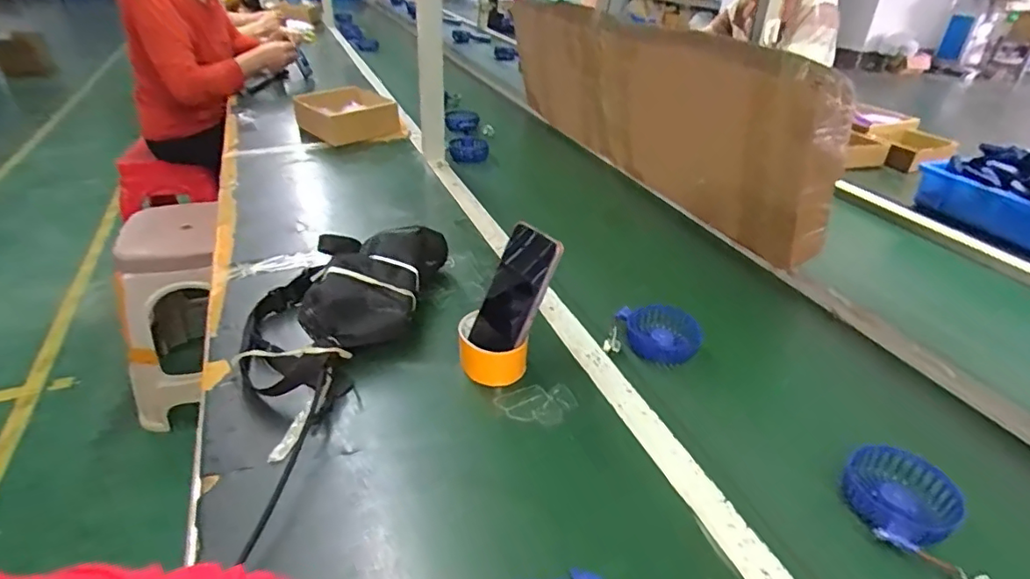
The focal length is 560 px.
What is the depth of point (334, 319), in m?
0.661
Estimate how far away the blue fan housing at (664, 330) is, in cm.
69.1
